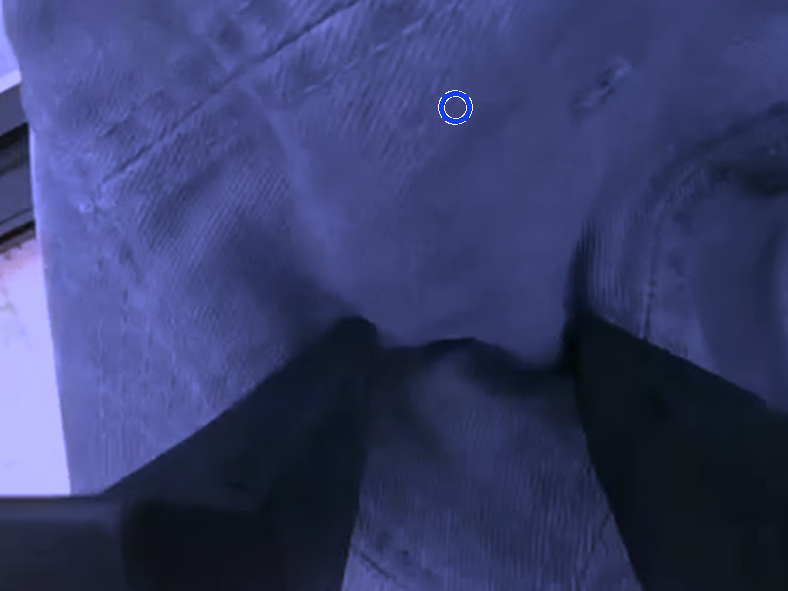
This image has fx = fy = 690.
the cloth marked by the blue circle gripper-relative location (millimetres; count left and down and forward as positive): 3, -39, -9
